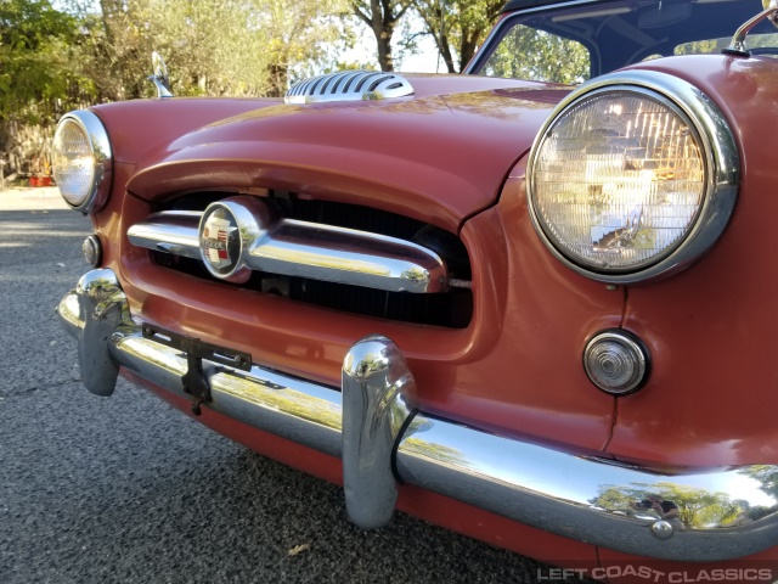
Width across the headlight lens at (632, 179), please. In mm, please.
203 mm

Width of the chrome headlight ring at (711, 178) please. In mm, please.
212 mm

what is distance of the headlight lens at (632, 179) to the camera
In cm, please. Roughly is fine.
110 cm

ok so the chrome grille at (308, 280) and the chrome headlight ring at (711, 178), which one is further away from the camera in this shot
The chrome grille

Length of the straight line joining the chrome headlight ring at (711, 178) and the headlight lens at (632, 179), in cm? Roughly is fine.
8 cm

